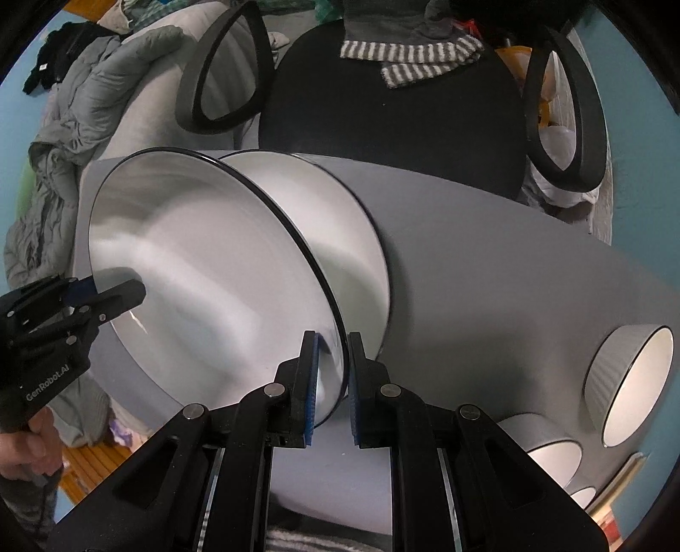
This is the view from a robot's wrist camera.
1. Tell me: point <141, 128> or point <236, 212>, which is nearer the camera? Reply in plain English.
Going with point <236, 212>.
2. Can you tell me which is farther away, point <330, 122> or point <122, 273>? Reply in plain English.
The farther one is point <330, 122>.
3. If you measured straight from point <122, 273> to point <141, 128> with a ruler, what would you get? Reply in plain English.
Somewhere around 705 mm.
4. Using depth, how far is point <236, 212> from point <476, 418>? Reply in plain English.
About 123 mm, straight-line.
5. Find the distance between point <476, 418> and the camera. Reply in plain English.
61 mm from the camera.
